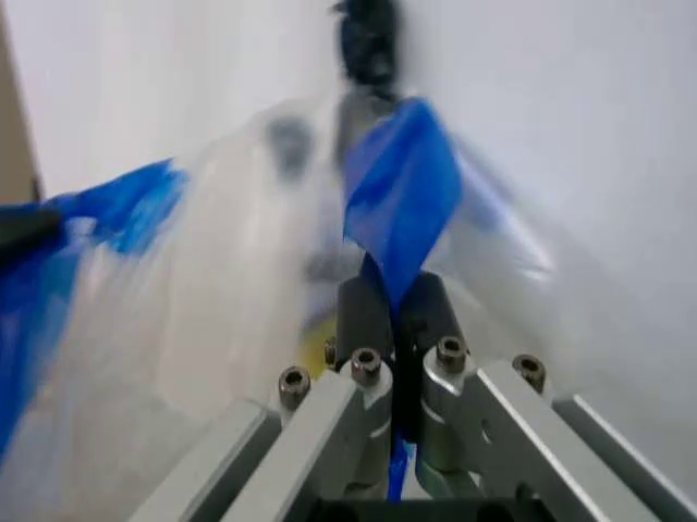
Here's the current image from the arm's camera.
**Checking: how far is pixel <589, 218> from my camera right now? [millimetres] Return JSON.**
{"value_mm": 240}

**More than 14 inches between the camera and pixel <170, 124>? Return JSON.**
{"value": true}

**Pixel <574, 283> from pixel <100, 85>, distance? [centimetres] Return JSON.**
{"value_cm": 62.8}

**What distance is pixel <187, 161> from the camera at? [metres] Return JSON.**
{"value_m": 0.451}

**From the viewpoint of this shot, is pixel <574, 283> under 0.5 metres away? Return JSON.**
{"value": true}

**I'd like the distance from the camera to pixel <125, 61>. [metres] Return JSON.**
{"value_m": 0.477}

